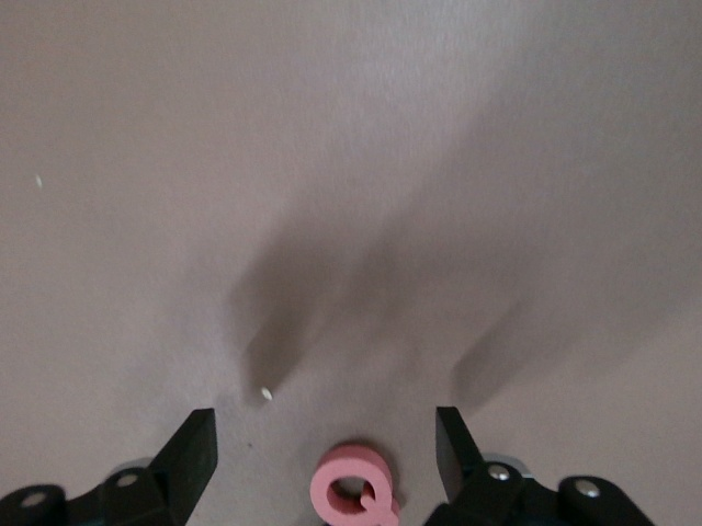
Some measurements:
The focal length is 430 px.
Q1. how far is the spot at pixel (652, 75) from the spot at pixel (27, 482) in real life
(Unit: inches)
A1. 11.5

Q2. Judging by depth only, is the spot at pixel (671, 298) nearer to the viewer than the spot at pixel (58, 338)? Write 1 for yes and 0 for no.
A2. 1

Q3. Find which of the spot at pixel (26, 454) and the spot at pixel (652, 75) lies farther from the camera.
A3. spot at pixel (26, 454)

Q4. Give me the range from the camera to the spot at pixel (431, 248). (Unit: inches)
A4. 6.0

Q5. Give me the depth of the spot at pixel (27, 482). (Unit: inches)
A5. 7.3

Q6. Estimate the camera's range to the spot at pixel (591, 465). (Unit: inches)
A6. 6.4

